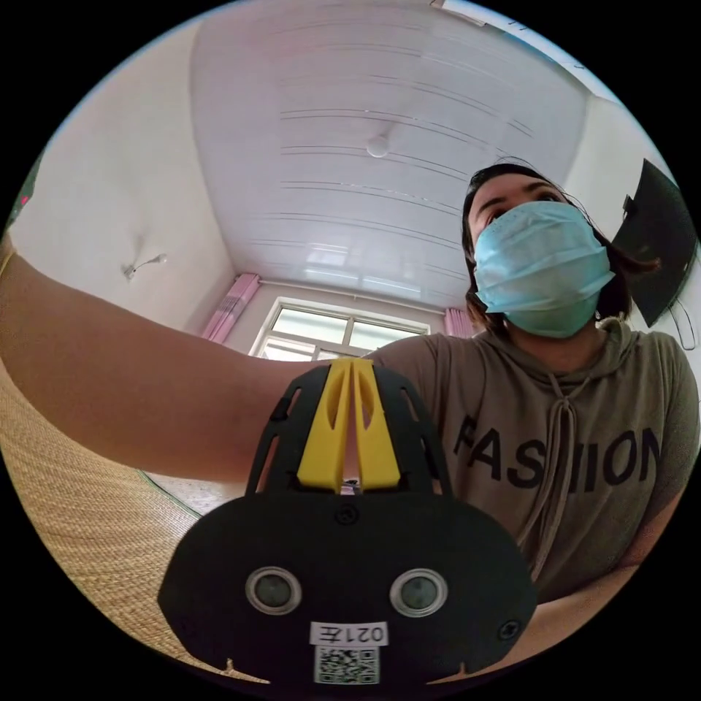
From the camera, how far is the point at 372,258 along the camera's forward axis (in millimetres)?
2446

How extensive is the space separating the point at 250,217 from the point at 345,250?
1324 millimetres

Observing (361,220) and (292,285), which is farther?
(292,285)

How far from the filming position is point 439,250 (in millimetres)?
2152

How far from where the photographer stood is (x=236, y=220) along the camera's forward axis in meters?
2.120

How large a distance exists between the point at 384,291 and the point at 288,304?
4.816 ft

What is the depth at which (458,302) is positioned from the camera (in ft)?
9.206

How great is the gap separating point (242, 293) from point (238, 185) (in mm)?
1521

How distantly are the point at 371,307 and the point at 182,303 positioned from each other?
2.603 meters

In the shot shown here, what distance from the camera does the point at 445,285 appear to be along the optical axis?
8.468 ft

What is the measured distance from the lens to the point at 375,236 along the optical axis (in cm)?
217.1

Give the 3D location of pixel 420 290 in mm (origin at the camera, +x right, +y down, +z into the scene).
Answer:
(965, -943, 2761)

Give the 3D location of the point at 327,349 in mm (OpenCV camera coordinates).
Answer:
(-336, -96, 2754)

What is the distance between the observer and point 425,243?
2113 mm

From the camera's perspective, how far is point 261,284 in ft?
10.078

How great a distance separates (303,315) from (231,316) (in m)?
1.066

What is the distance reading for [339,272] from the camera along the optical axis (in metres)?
2.739

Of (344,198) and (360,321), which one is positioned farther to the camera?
(360,321)

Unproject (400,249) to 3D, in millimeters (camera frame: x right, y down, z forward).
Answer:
(579, -1290, 2256)

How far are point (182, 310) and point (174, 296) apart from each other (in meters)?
0.224

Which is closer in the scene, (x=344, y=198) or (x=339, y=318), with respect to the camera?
(x=344, y=198)
